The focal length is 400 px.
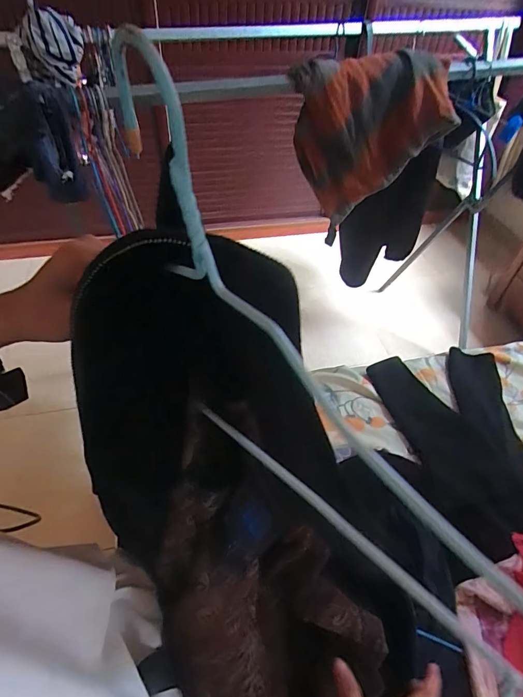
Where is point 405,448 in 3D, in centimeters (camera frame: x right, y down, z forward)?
(36.2, 25.2, 100.8)

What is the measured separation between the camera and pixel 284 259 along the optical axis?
223.2 cm

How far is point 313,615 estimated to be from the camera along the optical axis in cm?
42.9

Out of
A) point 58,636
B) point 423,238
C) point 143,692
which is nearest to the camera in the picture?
point 58,636

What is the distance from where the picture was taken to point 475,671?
2.027ft

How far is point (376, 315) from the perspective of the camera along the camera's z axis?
8.134 feet

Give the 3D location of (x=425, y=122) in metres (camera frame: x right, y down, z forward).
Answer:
(0.351, -0.484, 0.859)

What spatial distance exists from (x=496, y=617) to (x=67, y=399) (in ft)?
5.446

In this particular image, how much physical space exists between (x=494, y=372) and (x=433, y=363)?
173 mm

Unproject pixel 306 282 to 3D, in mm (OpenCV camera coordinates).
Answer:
(260, -383, 2330)

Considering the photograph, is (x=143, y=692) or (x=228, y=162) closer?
(x=143, y=692)

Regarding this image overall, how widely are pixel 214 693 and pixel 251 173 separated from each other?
1.091 meters

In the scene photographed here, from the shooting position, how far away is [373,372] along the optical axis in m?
1.148

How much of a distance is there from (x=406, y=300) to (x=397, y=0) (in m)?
1.574

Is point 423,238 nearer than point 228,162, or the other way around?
point 228,162

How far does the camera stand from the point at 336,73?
0.857 meters

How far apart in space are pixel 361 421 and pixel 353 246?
111.4 centimetres

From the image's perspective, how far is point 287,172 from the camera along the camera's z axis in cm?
112.4

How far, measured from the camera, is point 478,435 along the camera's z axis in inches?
41.59

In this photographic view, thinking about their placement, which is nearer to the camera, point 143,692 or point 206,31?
point 143,692

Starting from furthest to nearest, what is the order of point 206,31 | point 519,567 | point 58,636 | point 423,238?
point 423,238 → point 206,31 → point 519,567 → point 58,636

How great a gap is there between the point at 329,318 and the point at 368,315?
241 mm

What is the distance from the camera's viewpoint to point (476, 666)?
62.6 cm
